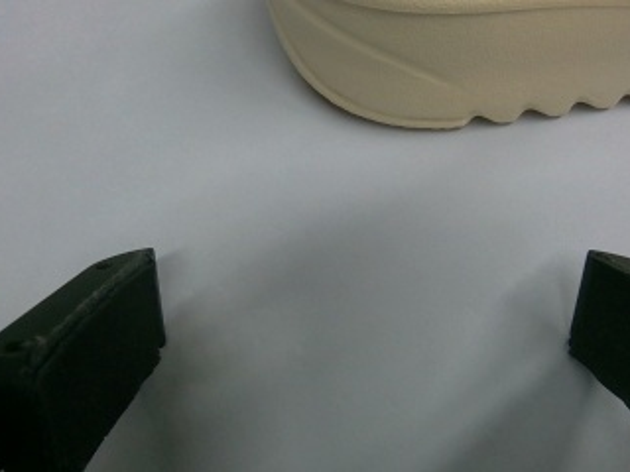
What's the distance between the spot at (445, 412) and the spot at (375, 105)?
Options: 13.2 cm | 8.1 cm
8.1 cm

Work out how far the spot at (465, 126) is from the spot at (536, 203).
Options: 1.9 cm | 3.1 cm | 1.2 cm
3.1 cm

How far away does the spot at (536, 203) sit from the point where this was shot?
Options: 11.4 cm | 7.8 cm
11.4 cm

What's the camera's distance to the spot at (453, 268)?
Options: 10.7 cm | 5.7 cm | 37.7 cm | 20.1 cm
10.7 cm

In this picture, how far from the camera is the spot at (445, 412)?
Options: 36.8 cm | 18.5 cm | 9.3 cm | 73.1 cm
9.3 cm

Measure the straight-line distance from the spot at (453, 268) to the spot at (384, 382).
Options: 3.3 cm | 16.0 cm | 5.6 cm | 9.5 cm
3.3 cm

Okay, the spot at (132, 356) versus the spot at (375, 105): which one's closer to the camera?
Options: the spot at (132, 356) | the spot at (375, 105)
the spot at (132, 356)

